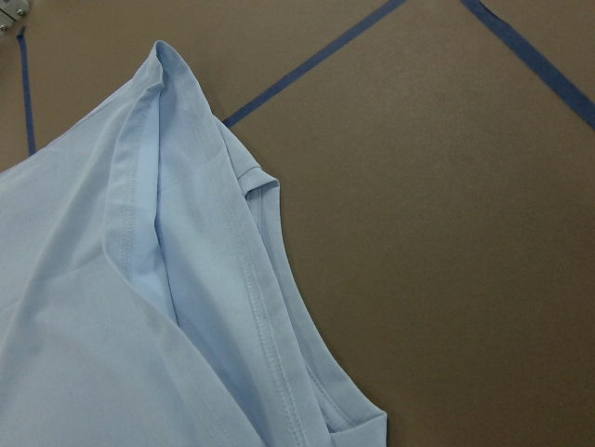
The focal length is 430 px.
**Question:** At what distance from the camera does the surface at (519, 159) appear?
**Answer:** 23.4 centimetres

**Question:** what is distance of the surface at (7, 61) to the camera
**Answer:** 54.7 centimetres

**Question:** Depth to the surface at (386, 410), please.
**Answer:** 21.9 centimetres

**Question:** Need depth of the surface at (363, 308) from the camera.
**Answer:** 24.2 centimetres

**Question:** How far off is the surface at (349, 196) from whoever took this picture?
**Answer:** 27.0 centimetres

